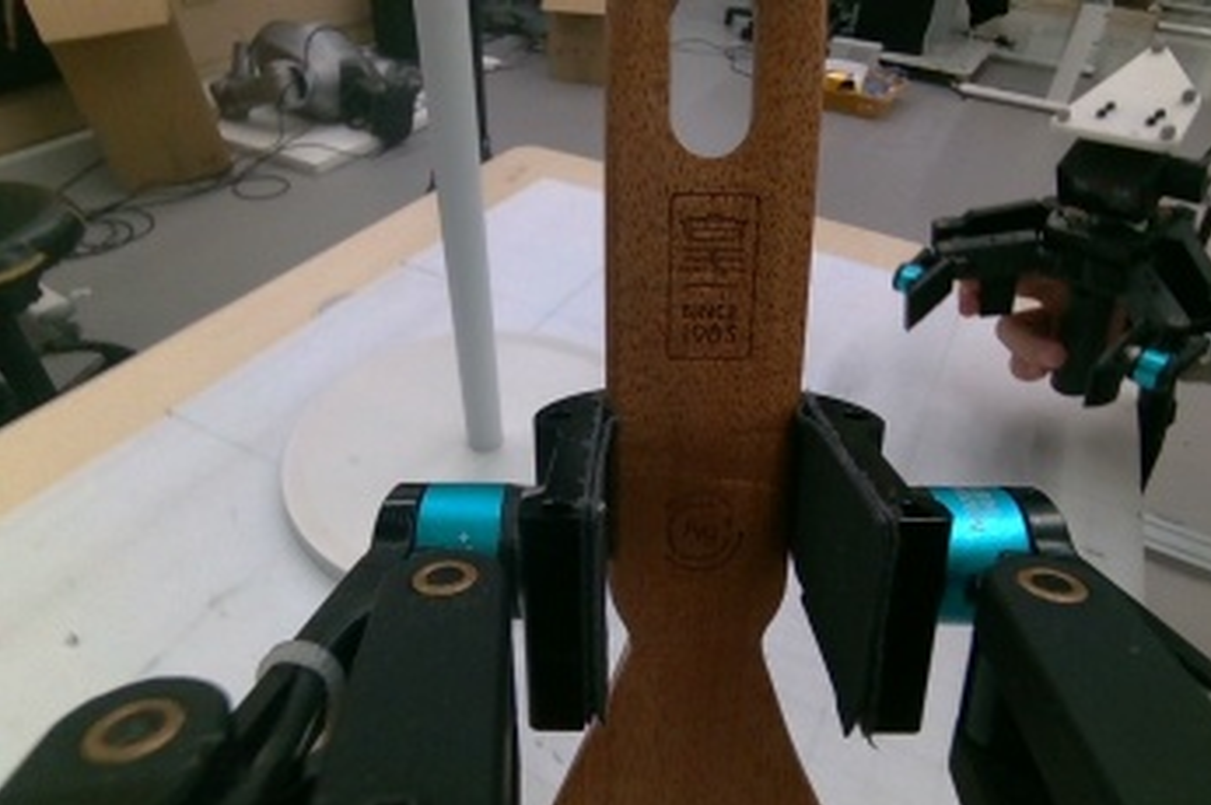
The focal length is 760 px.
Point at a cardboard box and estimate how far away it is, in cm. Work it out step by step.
Location: (113, 40)
Opposite edges: (77, 106), (190, 59)
Size in the image = √((190 − 77)² + (106 − 59)²) = 122 px
Real size ≈ 29.0 cm
Depth = focal length × real size / size in the image = 760 × 29.0 / 122 = 180.7 cm
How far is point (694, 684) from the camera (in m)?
0.099
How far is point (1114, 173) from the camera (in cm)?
36.1
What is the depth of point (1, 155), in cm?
215.9
